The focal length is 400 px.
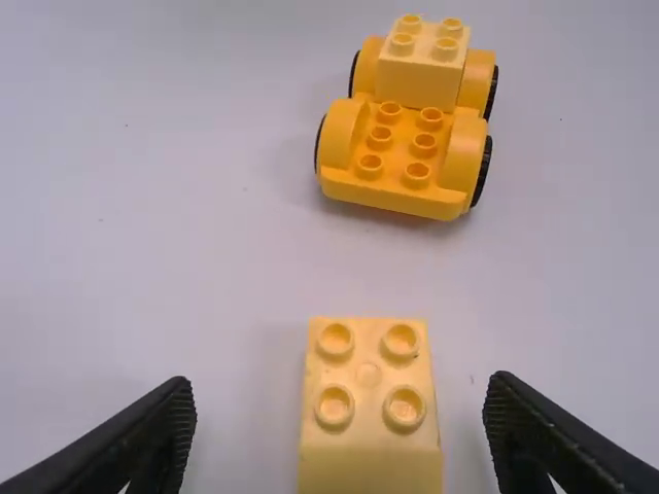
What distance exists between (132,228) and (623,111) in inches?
8.86

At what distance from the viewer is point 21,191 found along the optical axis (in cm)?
16.7

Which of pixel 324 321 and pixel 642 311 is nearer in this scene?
pixel 324 321

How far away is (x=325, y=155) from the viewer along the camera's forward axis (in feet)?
0.46

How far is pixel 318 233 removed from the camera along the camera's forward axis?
5.91 inches

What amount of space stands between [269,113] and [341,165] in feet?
0.24

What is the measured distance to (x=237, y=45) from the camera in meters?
0.23

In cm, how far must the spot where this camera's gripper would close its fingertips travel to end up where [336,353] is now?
1.0

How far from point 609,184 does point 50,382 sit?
0.21 metres

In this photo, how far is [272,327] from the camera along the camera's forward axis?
0.13m

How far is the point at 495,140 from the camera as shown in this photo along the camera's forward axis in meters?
0.18

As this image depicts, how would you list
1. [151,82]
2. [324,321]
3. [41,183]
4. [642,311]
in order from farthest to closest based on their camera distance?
1. [151,82]
2. [41,183]
3. [642,311]
4. [324,321]

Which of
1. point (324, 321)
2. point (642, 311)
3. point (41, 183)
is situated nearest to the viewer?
point (324, 321)

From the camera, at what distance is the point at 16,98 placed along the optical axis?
20.8 cm

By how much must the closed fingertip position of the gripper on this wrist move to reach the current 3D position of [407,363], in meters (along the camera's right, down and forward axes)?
(0.017, -0.006, 0.005)

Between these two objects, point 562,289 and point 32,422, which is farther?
point 562,289

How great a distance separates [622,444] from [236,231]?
13.6 centimetres

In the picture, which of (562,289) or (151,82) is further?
(151,82)

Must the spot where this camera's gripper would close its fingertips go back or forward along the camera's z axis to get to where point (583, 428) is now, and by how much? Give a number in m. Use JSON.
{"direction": "back", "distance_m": 0.029}

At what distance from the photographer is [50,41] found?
24.3 centimetres

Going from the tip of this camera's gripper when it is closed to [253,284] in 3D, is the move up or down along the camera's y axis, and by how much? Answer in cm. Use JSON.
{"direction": "up", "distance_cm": 2.3}

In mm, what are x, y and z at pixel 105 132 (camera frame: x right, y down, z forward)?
(-111, -56, 189)

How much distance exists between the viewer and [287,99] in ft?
0.66

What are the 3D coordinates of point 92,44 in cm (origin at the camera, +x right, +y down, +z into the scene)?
(-14.8, -12.4, 24.0)

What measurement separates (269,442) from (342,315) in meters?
0.04

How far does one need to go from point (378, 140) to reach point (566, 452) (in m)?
0.11

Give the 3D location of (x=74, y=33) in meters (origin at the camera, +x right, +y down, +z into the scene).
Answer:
(-0.165, -0.136, 0.248)
